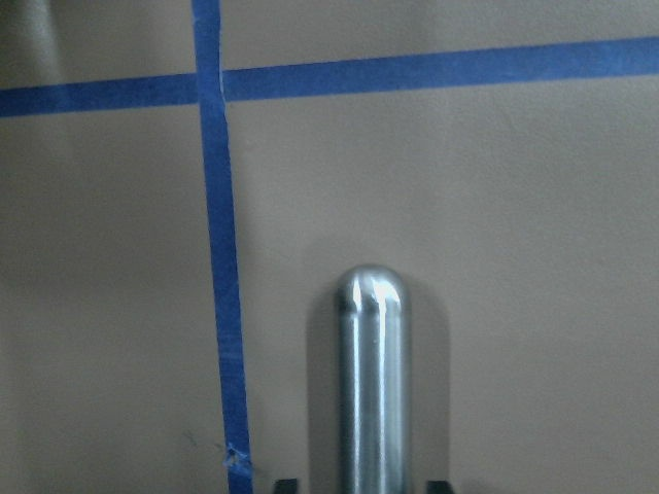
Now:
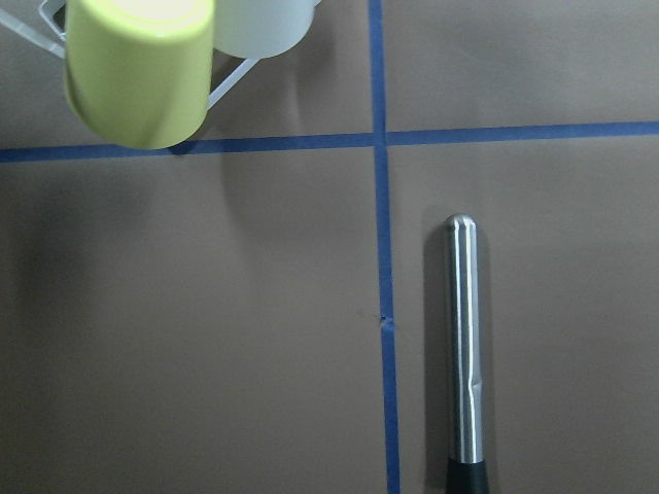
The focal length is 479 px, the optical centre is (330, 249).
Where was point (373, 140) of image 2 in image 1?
[197, 89]
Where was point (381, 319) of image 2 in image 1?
[228, 453]
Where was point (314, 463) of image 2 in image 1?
out of view
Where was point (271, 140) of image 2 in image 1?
[11, 95]
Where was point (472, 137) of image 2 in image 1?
[416, 79]
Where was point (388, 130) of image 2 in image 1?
[225, 66]
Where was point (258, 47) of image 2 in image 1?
out of view
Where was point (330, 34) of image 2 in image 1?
out of view
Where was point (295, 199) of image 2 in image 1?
[61, 213]
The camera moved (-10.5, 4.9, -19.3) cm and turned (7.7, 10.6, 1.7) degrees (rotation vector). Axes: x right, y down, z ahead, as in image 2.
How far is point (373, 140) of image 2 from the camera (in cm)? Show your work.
Match in image 1: (197, 89)
Lens distortion: small
With the camera's turn undone = (197, 89) rotated by (-7.7, -10.6, -1.7) degrees = (98, 155)
Shift in x = 98 − 373 = -275 px
Pixels from centre = 98 − 330 = -232 px
Depth = (focal length × move right − pixels from centre × move ahead) / shift = (479 × (-10.5) − (-232) × (-19.3)) / (-275) = (-5029.5 − 4477.6) / (-275) = -9507.1 / (-275) = 34.6 cm
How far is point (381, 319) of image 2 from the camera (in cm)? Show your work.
Match in image 1: (228, 453)
Lens distortion: small
With the camera's turn undone = (228, 453) rotated by (-7.7, -10.6, -1.7) degrees = (127, 555)
Shift in x = 127 − 381 = -254 px
Pixels from centre = 127 − 330 = -203 px
Depth = (focal length × move right − pixels from centre × move ahead) / shift = (479 × (-10.5) − (-203) × (-19.3)) / (-254) = (-5029.5 − 3917.9) / (-254) = -8947.4 / (-254) = 35.2 cm
